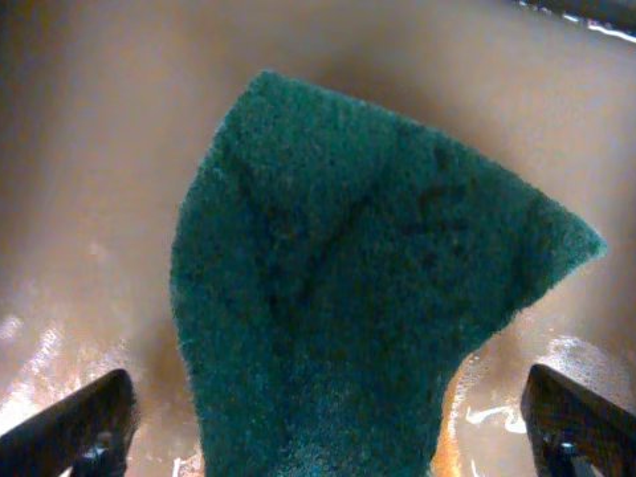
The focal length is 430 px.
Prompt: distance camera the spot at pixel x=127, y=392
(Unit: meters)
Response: That's 0.094 meters.

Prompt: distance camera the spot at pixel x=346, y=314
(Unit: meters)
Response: That's 0.086 meters.

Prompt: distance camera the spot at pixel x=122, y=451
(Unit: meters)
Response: That's 0.090 meters.

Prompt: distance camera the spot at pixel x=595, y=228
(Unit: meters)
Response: That's 0.097 meters.

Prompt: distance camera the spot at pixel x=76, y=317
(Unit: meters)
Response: That's 0.103 meters.

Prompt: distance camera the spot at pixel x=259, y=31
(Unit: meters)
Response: That's 0.095 meters.

